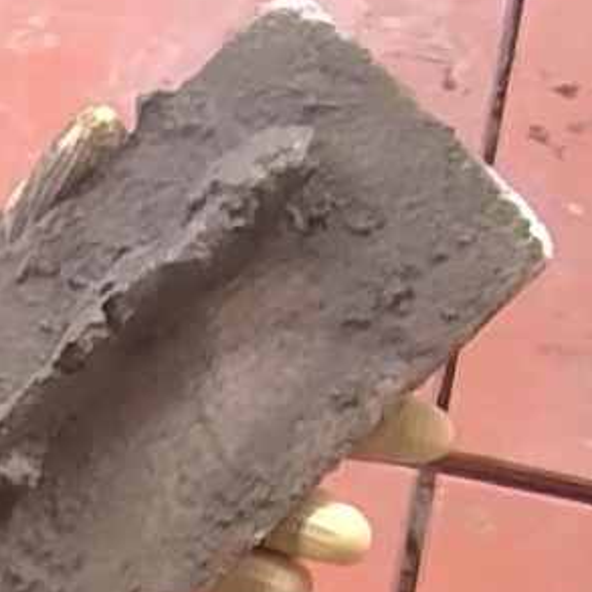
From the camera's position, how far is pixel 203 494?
0.290 m

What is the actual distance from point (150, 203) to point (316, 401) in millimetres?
67

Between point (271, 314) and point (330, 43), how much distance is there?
0.071 m

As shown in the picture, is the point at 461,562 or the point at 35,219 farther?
the point at 461,562

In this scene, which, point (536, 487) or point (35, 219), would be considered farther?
point (536, 487)

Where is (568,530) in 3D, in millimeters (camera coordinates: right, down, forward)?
(123, 106, 532)

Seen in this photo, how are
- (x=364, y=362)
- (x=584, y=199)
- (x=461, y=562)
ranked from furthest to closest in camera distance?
(x=584, y=199) > (x=461, y=562) > (x=364, y=362)

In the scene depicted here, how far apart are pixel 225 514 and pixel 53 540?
4.6cm

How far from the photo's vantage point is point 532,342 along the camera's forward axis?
566 millimetres

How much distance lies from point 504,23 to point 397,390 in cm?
44.0

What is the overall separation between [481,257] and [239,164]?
63mm

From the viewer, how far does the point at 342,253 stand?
11.38 inches

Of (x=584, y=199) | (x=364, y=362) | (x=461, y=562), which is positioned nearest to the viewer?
(x=364, y=362)

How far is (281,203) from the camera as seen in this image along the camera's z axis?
0.286 metres

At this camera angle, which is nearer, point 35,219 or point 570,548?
point 35,219

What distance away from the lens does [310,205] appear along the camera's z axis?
0.952 feet

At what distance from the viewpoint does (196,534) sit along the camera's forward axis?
288 mm

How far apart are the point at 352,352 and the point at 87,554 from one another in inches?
3.35

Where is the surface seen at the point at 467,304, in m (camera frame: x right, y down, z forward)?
(0.042, 0.002, 0.281)

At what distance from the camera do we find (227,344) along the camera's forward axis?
29.4 cm

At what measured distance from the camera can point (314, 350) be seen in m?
0.288

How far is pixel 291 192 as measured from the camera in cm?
28.6

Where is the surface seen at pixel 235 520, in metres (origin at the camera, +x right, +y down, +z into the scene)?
(-0.015, 0.056, 0.286)
